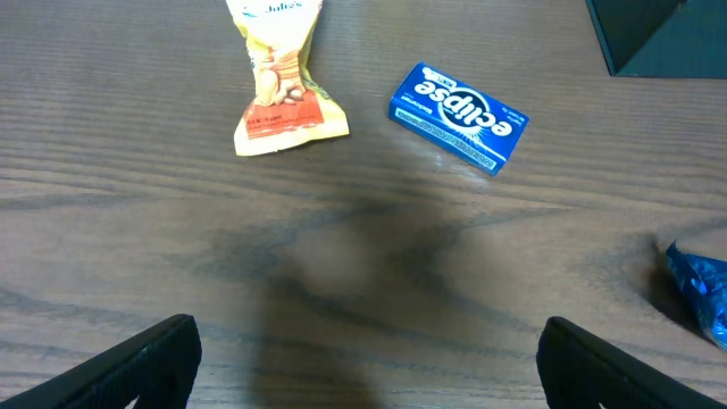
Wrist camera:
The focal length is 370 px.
### Would an arrow drawn from the gripper pointing toward the yellow-orange snack packet at (282, 84) aim to the right or left?
left

### Should an alarm that triggers when the yellow-orange snack packet at (282, 84) is right of the gripper in the camera view stay silent?
yes

